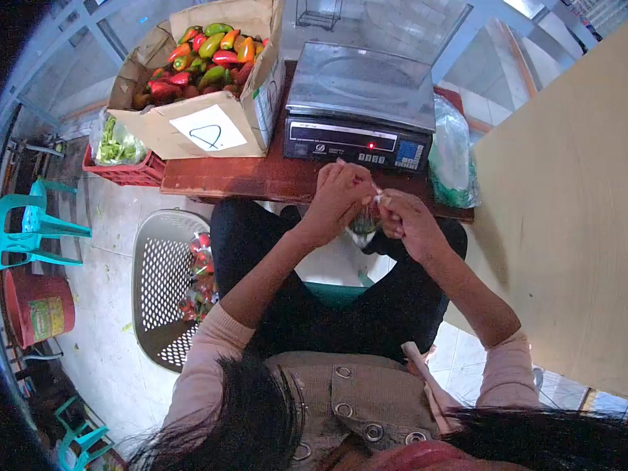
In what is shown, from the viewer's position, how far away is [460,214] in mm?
552

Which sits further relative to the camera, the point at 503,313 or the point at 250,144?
the point at 250,144

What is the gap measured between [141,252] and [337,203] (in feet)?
2.008

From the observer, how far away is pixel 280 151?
0.574 metres

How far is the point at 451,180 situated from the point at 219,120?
558 mm

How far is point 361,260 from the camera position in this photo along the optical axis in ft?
3.116

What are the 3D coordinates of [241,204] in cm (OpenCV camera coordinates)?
(-17.3, -7.1, 55.2)

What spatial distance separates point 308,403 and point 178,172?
1.975ft

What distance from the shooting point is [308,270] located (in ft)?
3.166

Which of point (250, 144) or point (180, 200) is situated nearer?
point (250, 144)

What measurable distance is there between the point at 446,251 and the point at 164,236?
0.784 meters

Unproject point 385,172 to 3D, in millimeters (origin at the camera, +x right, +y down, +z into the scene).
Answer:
(169, -150, 544)

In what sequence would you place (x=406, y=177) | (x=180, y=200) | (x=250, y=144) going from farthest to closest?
(x=180, y=200) → (x=406, y=177) → (x=250, y=144)

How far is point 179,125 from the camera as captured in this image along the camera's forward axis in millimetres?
359

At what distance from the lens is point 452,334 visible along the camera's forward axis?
3.051 ft

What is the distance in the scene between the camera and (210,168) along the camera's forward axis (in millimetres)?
561

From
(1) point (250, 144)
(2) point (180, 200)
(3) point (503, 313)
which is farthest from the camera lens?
(2) point (180, 200)

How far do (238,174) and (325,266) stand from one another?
534 millimetres

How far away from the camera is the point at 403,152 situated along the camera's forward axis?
0.511 metres

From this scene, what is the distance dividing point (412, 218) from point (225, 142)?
1.296 ft

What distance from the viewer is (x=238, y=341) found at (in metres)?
0.334

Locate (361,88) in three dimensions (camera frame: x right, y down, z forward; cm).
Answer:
(9.9, -33.4, 46.7)

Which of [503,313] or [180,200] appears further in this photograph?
[180,200]
